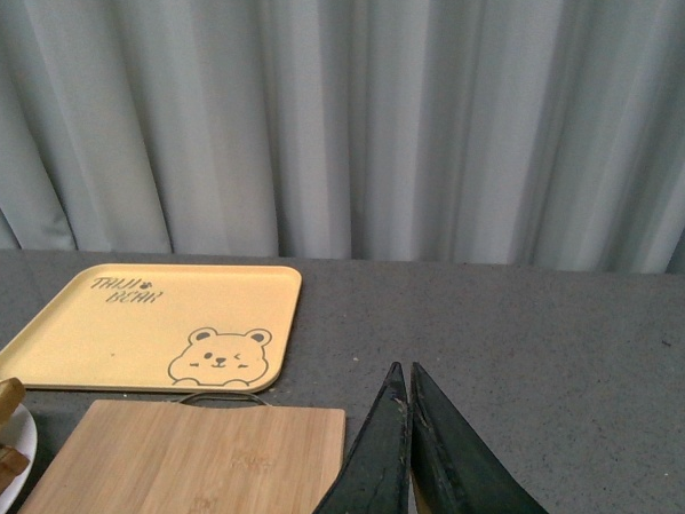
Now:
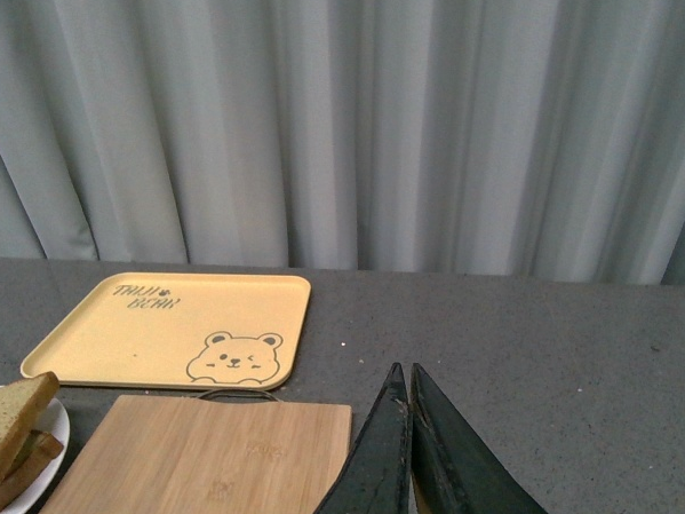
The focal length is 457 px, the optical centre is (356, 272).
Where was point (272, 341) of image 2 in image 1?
[261, 338]
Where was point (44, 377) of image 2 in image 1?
[7, 384]
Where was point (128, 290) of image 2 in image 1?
[107, 282]
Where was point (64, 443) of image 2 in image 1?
[30, 457]
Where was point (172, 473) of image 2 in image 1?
[149, 488]
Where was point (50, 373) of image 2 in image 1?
[14, 380]
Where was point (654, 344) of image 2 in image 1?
[665, 337]
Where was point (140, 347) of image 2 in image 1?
[118, 345]
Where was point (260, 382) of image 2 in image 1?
[247, 384]
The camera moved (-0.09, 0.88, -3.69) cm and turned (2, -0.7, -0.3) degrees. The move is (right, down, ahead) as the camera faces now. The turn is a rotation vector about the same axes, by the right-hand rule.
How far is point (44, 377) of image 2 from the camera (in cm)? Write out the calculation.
Same point in image 1: (7, 384)
Lens distortion: small
With the camera's turn undone = (7, 384) rotated by (-2, 0.7, 0.3) degrees = (12, 398)
Parallax in x = 12 - 44 = -32 px
Pixels from centre = 12 - 356 = -344 px
Depth = (focal length * move right - pixels from centre * move ahead) / parallax = (457 * (-0.09) - (-344) * (-3.69)) / (-32) = (-41.13 - 1269.36) / (-32) = -1310.49 / (-32) = 41.0 cm
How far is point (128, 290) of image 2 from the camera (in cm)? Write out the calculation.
Same point in image 1: (107, 282)
Lens distortion: small
With the camera's turn undone = (107, 282) rotated by (-2, 0.7, 0.3) degrees = (114, 297)
Parallax in x = 114 - 128 = -14 px
Pixels from centre = 114 - 356 = -242 px
Depth = (focal length * move right - pixels from centre * move ahead) / parallax = (457 * (-0.09) - (-242) * (-3.69)) / (-14) = (-41.13 - 892.98) / (-14) = -934.11 / (-14) = 66.7 cm
